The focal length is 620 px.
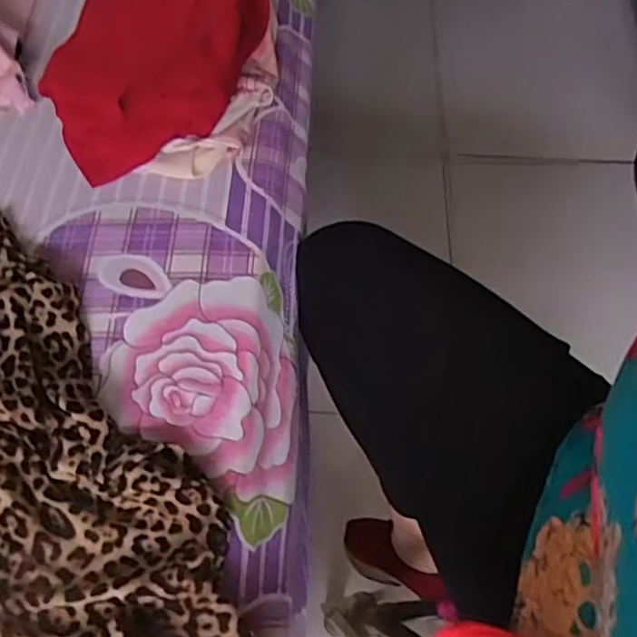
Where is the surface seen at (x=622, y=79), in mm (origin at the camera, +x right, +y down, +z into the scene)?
(811, -640, 1731)

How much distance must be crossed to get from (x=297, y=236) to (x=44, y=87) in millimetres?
272

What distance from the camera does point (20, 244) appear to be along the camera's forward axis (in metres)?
0.54

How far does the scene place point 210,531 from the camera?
1.373 ft

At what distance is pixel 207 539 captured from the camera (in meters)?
0.41

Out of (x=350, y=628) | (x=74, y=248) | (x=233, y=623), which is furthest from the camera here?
(x=350, y=628)

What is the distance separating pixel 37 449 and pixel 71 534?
0.230 feet

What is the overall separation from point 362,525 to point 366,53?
1.30m

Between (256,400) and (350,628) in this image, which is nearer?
(256,400)

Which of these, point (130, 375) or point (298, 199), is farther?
point (298, 199)

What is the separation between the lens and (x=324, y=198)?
1.43 metres

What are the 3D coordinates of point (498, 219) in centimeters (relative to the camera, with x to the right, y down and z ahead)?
(43.6, -24.2, 154.7)

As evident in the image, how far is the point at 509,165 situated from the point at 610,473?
1.30m

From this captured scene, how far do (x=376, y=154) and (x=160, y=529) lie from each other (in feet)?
3.83

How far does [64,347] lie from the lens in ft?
1.62

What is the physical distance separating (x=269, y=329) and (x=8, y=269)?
0.748 ft

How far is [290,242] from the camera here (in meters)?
0.60

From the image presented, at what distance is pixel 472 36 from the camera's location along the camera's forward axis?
170.3cm

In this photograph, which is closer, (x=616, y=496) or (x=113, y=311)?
(x=616, y=496)

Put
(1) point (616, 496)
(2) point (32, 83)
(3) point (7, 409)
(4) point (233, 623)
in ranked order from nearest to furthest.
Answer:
1. (1) point (616, 496)
2. (4) point (233, 623)
3. (3) point (7, 409)
4. (2) point (32, 83)

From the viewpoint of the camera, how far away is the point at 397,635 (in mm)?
571

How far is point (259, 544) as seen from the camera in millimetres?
457

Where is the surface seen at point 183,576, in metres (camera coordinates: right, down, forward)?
(-0.088, 0.168, 0.392)
